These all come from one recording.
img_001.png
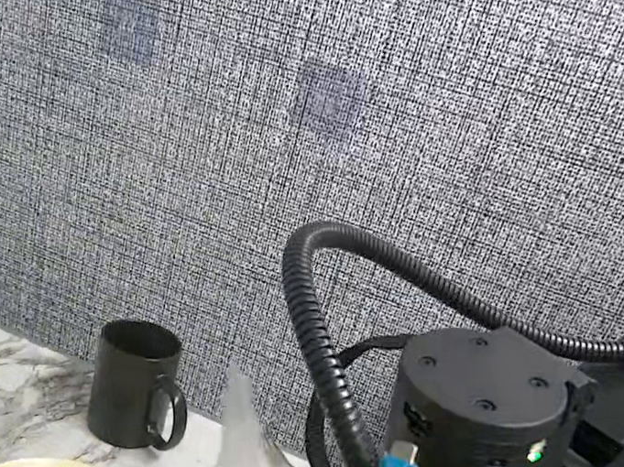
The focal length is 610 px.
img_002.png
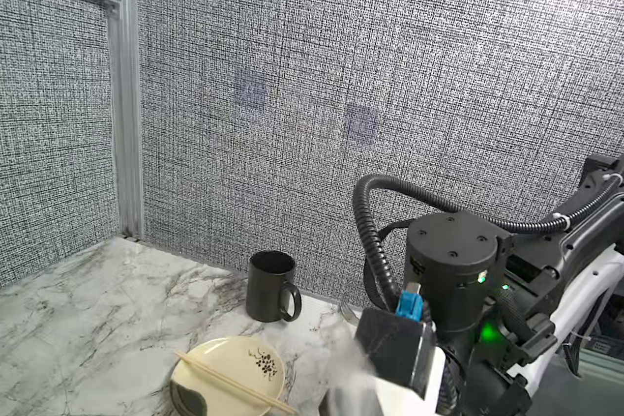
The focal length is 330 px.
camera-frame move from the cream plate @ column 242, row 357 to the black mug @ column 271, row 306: 2.7 centimeters right, 5.3 centimeters up and 7.6 centimeters forward
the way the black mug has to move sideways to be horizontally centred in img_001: right.
